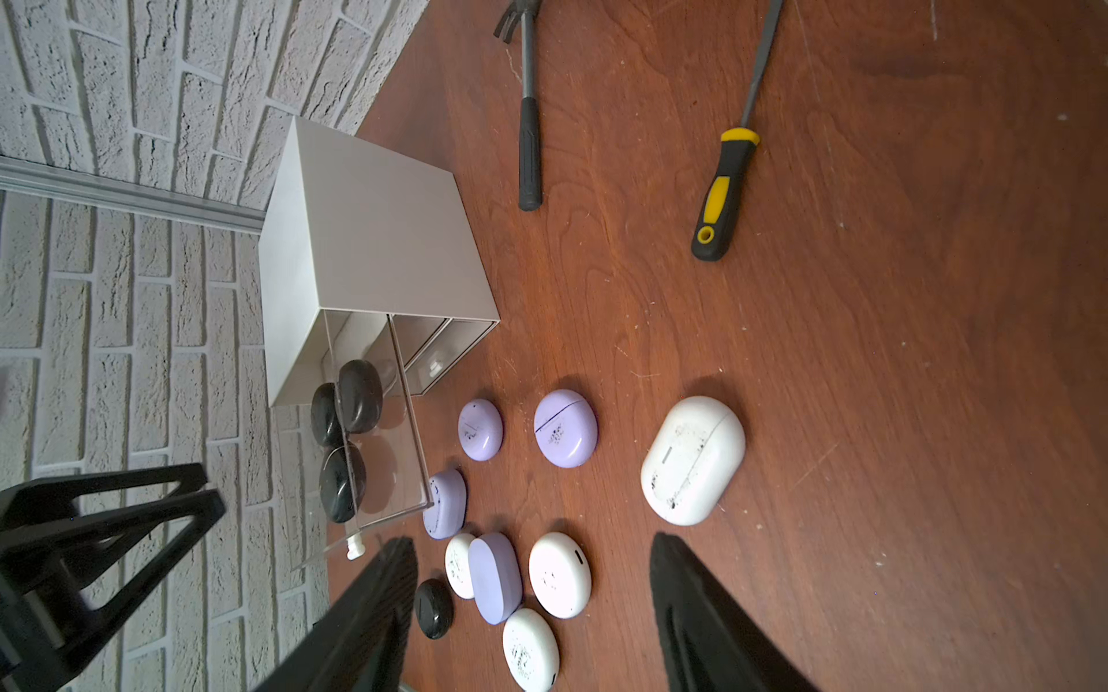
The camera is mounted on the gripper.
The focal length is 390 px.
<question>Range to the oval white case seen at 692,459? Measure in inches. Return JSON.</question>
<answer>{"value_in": 7.5}</answer>
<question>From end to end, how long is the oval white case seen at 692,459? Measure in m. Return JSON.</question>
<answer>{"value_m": 0.064}</answer>
